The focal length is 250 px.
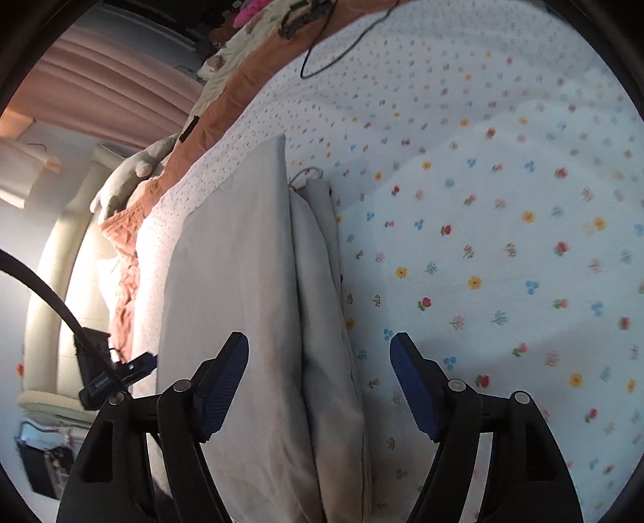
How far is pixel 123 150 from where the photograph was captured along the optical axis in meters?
1.185

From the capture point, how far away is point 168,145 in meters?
1.005

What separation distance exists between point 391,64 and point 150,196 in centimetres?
88.0

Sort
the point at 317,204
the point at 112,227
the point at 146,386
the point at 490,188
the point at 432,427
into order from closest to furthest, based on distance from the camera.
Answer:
the point at 432,427, the point at 490,188, the point at 317,204, the point at 146,386, the point at 112,227

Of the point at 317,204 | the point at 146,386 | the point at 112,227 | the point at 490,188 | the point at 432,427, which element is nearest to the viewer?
the point at 432,427

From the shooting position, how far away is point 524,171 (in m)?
0.115

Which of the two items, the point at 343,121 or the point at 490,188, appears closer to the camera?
the point at 490,188

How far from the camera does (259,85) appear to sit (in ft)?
1.517

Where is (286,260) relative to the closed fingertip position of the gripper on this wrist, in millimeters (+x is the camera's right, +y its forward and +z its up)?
(-25, 53, 45)

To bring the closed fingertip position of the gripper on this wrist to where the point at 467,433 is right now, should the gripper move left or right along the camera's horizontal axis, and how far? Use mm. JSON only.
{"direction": "right", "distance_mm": 40}

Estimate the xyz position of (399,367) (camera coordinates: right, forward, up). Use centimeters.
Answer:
(3.4, 10.0, -4.1)

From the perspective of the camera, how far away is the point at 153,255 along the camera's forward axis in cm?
73.8

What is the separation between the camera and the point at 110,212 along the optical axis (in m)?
0.830

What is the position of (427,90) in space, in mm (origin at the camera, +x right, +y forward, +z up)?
(106, 188, 180)

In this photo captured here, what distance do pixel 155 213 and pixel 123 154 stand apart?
110.6 centimetres

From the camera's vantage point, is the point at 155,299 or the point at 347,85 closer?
the point at 347,85

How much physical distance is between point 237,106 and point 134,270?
806mm

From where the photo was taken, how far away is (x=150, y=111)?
1.022 metres

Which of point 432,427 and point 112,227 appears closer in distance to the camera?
point 432,427

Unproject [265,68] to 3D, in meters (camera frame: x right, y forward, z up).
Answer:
(-0.128, 0.441, 0.474)

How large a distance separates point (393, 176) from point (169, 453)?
0.209m

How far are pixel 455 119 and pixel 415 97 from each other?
0.200 ft

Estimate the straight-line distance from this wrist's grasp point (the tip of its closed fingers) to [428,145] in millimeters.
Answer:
166

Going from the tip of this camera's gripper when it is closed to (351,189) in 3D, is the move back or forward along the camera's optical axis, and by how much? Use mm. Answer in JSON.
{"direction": "forward", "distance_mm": 82}

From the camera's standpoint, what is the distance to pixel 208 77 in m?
1.007

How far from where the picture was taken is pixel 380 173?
19.4cm
